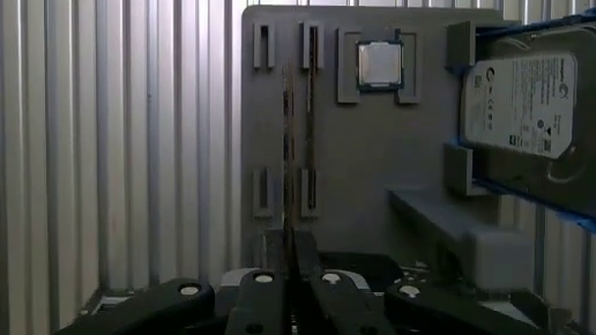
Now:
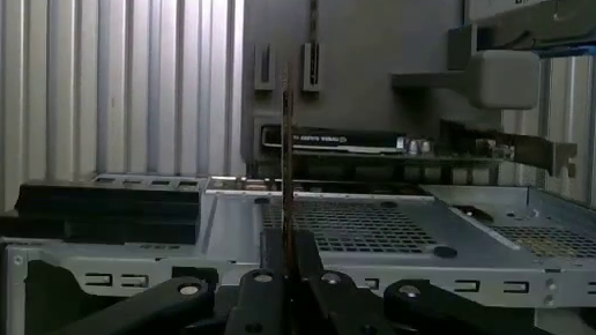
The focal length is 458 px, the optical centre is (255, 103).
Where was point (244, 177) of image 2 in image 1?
hidden
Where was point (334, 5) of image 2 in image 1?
[330, 124]
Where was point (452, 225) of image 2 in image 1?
out of view
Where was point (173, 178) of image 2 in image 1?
hidden
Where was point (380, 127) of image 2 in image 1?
[378, 241]
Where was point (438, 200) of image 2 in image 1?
hidden
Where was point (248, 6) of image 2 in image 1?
[245, 126]
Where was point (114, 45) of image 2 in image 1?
[113, 165]
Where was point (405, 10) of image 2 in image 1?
[401, 126]
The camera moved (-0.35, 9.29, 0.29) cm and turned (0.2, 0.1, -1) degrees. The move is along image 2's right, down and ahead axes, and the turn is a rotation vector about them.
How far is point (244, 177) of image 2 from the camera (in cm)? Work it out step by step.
Match in image 1: hidden, so can't triangulate
Depth ≈ 35.8 cm
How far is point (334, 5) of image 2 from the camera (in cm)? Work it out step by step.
Match in image 1: (330, 124)
Lens distortion: small
Without the rotation = (330, 124) rotated by (-0.2, -0.1, 1) degrees = (329, 127)
Parallax in y = 127 - 5 = 122 px
Pixels from centre = 127 - 103 = 24 px
Depth = (focal length * move down - pixels from centre * move ahead) / parallax = (458 * 9.29 - 24 * 0.29) / 122 = (4254.82 - 6.96) / 122 = 4247.86 / 122 = 34.8 cm
